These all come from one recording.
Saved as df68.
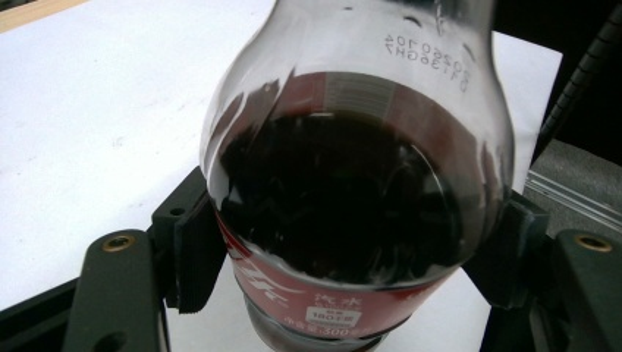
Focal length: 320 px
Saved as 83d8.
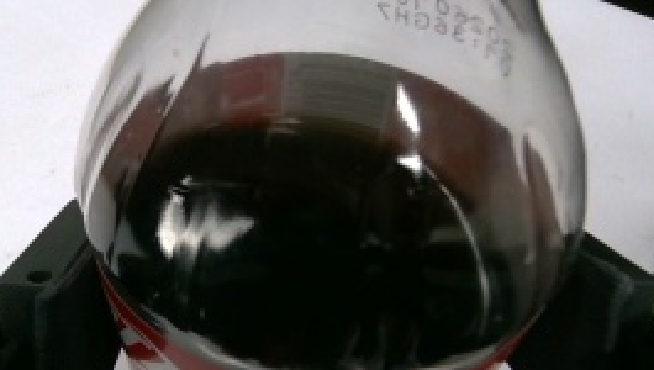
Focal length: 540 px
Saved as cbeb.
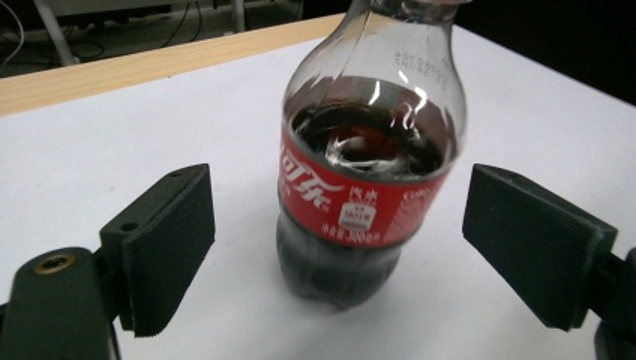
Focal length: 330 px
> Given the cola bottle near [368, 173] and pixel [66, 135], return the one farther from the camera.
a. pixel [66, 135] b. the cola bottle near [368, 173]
a
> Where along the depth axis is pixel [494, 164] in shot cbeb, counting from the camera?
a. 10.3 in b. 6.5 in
a
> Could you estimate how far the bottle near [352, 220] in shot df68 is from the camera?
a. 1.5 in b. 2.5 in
b
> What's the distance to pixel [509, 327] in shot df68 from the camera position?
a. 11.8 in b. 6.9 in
b
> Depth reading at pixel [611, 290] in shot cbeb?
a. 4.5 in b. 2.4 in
b
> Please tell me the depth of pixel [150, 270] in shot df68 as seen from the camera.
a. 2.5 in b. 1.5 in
a
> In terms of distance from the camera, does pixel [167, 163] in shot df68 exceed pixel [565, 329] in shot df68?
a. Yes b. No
a
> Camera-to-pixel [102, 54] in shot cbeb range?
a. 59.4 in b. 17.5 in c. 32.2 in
a
